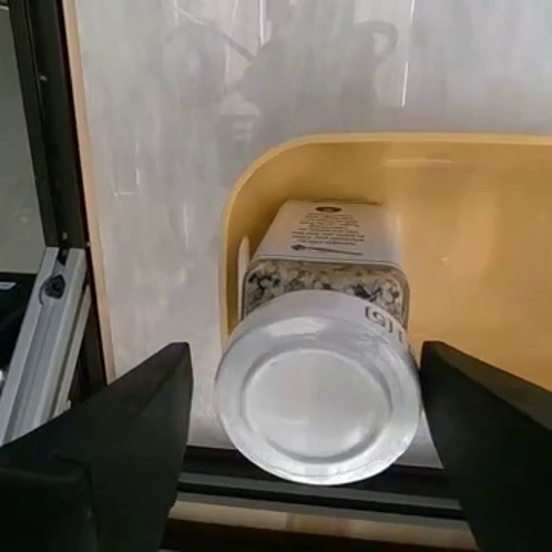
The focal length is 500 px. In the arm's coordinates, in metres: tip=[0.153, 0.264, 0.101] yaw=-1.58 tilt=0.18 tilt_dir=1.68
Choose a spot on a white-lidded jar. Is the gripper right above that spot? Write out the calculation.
White-lidded jar: pixel (319, 361)
Where the gripper would land: (312, 361)
Error right in the image ≈ 0.002 m
Error up in the image ≈ 0.002 m
Image right, in the arm's axes = (cos(yaw), sin(yaw)) = (cos(-1.58), sin(-1.58)) = (-0.009, -1.000)
Image up, in the arm's axes = (-sin(yaw), cos(yaw)) = (1.000, -0.009)
Move = error right · image right + error up · image up = 0.002 · (-0.009, -1.000) + 0.002 · (1.000, -0.009) = (0.002, -0.002) m
Target = tip + move = (0.153, 0.264) + (0.002, -0.002) = (0.155, 0.262) m
Length of the move = √(0.002² + (-0.002)²) = 0.003 m
Lined up (within 0.02 m)? 0.003 < 0.02, so yes
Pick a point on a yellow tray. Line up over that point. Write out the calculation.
Yellow tray: pixel (531, 276)
Where the gripper would land: (312, 361)
Error right in the image ≈ 0.080 m
Error up in the image ≈ -0.016 m, ignoring height (the point only appears above the landing spot because of the viewpoint)
Image right, in the arm's axes = (cos(yaw), sin(yaw)) = (cos(-1.58), sin(-1.58)) = (-0.009, -1.000)
Image up, in the arm's axes = (-sin(yaw), cos(yaw)) = (1.000, -0.009)
Move = error right · image right + error up · image up = 0.080 · (-0.009, -1.000) + (-0.016) · (1.000, -0.009) = (-0.017, -0.080) m
Target = tip + move = (0.153, 0.264) + (-0.017, -0.080) = (0.136, 0.184) m
Length of the move = √((-0.017)² + (-0.080)²) = 0.082 m
Lined up already (within 0.02 m)? 0.082 ≥ 0.02, so no
